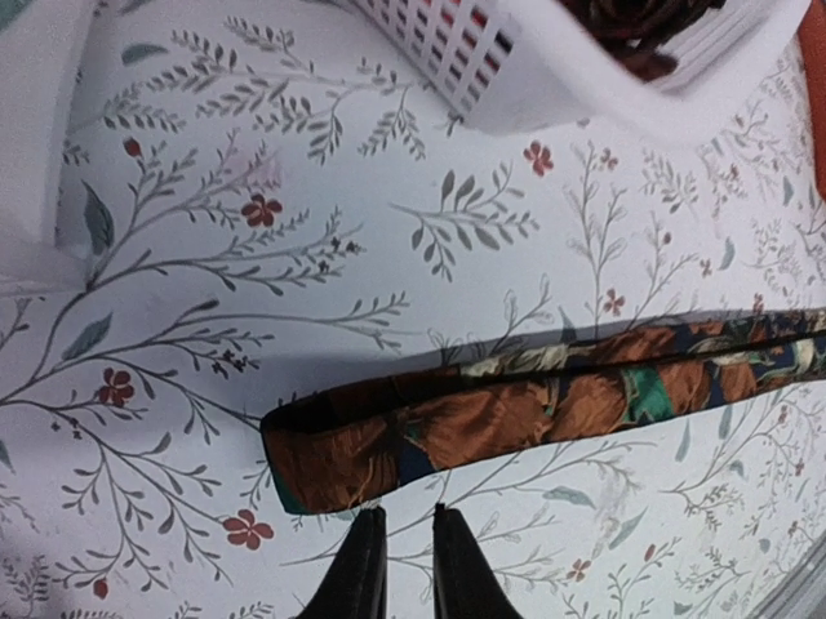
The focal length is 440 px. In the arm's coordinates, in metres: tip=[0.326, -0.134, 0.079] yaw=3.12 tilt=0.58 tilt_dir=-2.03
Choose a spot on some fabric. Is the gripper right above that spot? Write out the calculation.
Fabric: at (342, 445)
Spot straight below the gripper: (410, 525)
Error right in the picture: about -0.010 m
Error up in the picture: about 0.011 m
Picture right, in the arm's axes = (cos(yaw), sin(yaw)) = (cos(3.12), sin(3.12)) = (-1.000, 0.022)
Picture up, in the arm's axes = (-sin(yaw), cos(yaw)) = (-0.022, -1.000)
Move = error right * picture right + error up * picture up = -0.010 * (-1.000, 0.022) + 0.011 * (-0.022, -1.000) = (0.010, -0.011) m
New position = tip + move = (0.326, -0.134) + (0.010, -0.011) = (0.336, -0.145) m
Distance to move = sqrt(0.010^2 + (-0.011)^2) = 0.015 m
Lined up (within 0.02 m)? 0.015 < 0.02, so yes
